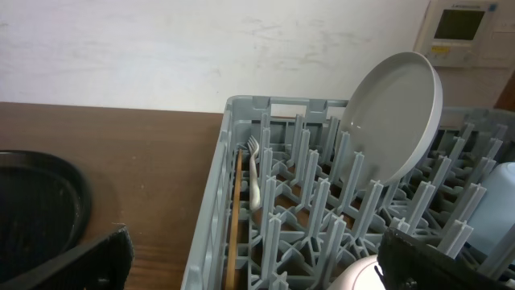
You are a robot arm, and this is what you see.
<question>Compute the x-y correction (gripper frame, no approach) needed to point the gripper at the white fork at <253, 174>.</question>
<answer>left by 0.4 cm and down by 12.1 cm</answer>
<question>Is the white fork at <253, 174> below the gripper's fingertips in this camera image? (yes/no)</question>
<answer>no</answer>
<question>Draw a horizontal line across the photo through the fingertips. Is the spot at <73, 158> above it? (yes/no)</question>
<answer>yes</answer>
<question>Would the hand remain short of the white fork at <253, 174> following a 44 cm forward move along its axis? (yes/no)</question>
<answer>no</answer>
